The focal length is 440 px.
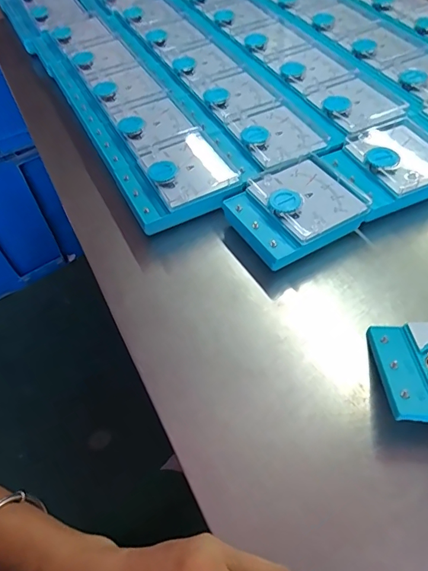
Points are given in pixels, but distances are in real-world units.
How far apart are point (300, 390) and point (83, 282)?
45.54 inches

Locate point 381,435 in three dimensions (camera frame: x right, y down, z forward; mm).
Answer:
(128, 115, 332)

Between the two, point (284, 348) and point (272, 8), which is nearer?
point (284, 348)

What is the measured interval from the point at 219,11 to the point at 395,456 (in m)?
0.692

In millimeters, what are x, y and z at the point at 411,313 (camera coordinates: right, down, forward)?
(178, 25, 395)

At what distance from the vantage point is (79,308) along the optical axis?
1410 mm

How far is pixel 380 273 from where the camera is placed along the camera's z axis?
42.4 centimetres

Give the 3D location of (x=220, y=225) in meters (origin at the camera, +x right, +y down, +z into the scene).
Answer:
(0.007, -0.064, 0.473)

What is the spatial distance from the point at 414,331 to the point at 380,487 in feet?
0.418

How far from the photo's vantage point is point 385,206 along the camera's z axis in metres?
0.440

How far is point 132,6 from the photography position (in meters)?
0.732

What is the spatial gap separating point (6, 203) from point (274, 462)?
1.189m

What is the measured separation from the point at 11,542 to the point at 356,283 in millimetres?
337

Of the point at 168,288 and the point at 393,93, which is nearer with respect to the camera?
the point at 168,288

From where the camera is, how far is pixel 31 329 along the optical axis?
141.7 centimetres

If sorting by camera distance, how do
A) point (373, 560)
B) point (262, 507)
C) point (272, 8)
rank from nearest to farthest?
point (373, 560) < point (262, 507) < point (272, 8)

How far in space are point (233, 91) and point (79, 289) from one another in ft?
3.231

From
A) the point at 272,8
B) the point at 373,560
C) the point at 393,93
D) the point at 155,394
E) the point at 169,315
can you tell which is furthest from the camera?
the point at 272,8

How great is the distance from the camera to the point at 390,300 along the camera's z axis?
15.83 inches

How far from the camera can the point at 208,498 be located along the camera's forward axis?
325mm

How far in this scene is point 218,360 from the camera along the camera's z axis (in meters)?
0.384

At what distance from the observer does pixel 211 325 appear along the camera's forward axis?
16.05 inches
